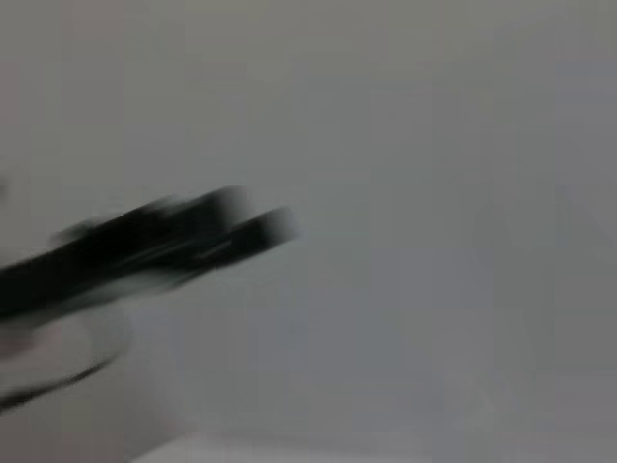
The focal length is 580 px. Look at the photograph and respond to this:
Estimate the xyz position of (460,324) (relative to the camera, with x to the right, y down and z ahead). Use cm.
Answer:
(12.2, 7.6, 49.1)

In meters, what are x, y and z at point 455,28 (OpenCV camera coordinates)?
(0.102, -0.149, 0.427)

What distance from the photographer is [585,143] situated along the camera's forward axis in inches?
15.27

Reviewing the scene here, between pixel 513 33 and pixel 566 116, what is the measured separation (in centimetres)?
6.9

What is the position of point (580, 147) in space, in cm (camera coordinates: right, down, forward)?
(17.6, -5.7, 39.0)

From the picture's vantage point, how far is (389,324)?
0.523 meters

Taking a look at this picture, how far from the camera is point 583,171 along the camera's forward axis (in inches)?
15.49

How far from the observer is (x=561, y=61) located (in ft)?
1.261

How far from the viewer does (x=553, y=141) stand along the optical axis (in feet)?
1.310

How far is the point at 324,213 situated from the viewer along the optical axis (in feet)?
1.760

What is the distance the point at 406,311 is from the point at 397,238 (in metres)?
0.065

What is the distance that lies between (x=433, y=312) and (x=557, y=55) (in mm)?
224

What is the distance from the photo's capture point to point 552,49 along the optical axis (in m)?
0.386

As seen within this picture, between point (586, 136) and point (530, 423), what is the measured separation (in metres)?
0.236

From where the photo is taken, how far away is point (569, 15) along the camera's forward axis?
38.6 cm

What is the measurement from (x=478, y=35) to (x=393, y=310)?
0.775 feet

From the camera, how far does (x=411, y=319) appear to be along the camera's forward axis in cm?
51.2
